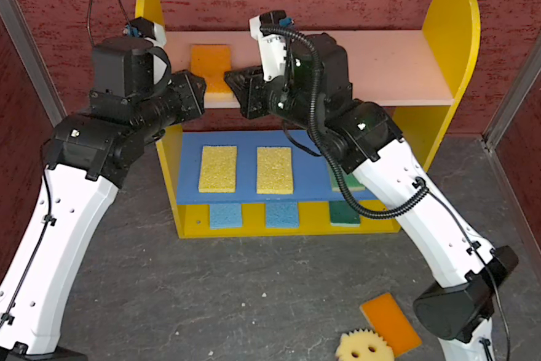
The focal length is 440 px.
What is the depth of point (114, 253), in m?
0.999
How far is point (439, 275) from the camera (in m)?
0.546
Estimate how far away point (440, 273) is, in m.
0.541
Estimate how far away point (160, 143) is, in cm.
78.2
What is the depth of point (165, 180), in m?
0.861
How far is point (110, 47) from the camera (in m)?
0.484
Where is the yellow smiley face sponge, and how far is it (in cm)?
(363, 358), 82.6 cm
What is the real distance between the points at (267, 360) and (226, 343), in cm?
8.7
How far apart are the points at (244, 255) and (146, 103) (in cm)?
53.1
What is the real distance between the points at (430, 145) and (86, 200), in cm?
61.6
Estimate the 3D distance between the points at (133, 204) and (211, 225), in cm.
21.5
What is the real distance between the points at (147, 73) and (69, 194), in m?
0.162
